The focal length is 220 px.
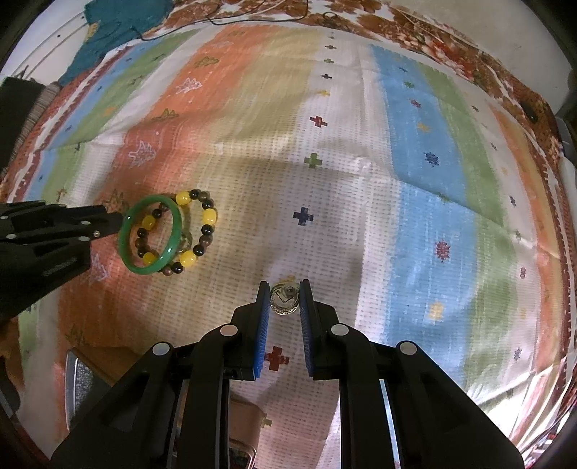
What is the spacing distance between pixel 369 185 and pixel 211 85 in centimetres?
24.4

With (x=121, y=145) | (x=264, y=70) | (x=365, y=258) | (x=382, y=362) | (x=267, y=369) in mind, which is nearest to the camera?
(x=382, y=362)

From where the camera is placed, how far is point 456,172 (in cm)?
21.2

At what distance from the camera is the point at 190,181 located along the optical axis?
19.2 cm

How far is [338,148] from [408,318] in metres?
0.169

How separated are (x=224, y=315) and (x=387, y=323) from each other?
12.9 centimetres

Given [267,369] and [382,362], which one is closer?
[382,362]

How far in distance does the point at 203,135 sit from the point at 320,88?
0.159 m

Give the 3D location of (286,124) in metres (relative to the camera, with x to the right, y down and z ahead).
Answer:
(-0.002, -0.116, 0.212)

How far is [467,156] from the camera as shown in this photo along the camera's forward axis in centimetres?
22.5

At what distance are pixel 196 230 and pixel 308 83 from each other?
0.231 metres

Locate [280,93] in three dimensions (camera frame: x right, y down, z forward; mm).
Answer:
(-9, -174, 233)

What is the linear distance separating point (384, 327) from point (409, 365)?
11.2 cm

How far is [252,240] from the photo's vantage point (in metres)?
0.176

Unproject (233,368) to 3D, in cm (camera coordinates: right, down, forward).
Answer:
(-1.9, 4.5, 6.4)

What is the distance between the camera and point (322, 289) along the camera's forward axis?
0.539 ft

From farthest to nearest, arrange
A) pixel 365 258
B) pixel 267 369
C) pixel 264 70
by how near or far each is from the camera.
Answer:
pixel 264 70 > pixel 365 258 > pixel 267 369

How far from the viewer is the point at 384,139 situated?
215mm

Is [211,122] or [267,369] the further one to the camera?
[211,122]

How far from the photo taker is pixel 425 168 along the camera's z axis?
20.8 cm

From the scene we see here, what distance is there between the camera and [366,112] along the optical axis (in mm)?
229

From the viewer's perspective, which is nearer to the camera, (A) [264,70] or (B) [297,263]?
(B) [297,263]

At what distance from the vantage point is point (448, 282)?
0.557 feet
